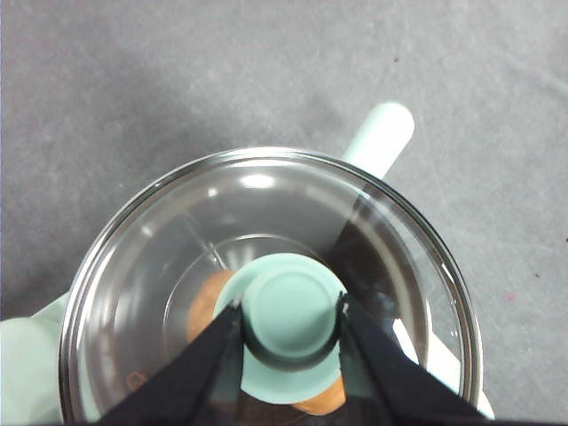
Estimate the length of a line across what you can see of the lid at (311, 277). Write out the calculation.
Physical size ≈ 15.2 cm
Opposite edges: (72, 289), (457, 271)
Size in the image = √((457 − 72)² + (289 − 271)²) = 385 px
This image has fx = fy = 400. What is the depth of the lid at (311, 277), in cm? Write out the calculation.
Depth = focal length × physical size ÷ size in the image = 400 × 15.2 ÷ 385 = 15.8 cm
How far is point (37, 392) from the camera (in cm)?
21.2
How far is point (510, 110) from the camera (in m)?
0.424
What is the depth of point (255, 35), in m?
0.414
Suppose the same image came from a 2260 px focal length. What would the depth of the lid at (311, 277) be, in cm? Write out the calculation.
Depth = focal length × physical size ÷ size in the image = 2260 × 15.2 ÷ 385 = 89.2 cm
